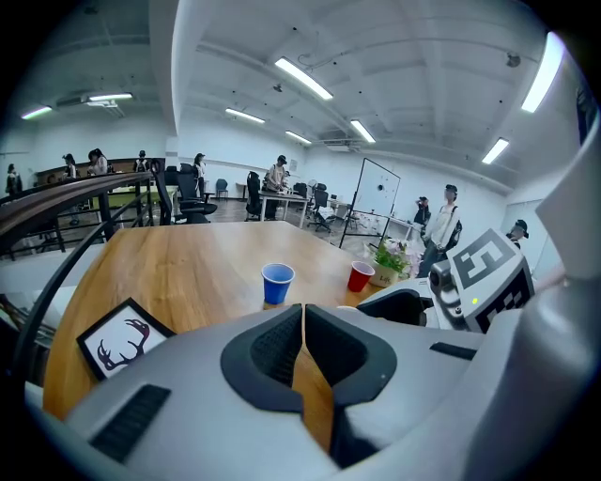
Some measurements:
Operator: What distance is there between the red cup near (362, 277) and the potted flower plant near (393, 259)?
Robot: about 13.7 cm
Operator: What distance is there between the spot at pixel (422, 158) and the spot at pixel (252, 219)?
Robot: about 540.9 cm
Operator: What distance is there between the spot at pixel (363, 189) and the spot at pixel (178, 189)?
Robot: about 313.0 cm
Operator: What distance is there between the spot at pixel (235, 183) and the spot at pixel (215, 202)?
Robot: about 117.1 cm
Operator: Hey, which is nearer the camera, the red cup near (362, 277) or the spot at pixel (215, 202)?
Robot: the red cup near (362, 277)
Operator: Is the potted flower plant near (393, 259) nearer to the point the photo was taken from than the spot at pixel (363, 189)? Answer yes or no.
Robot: yes
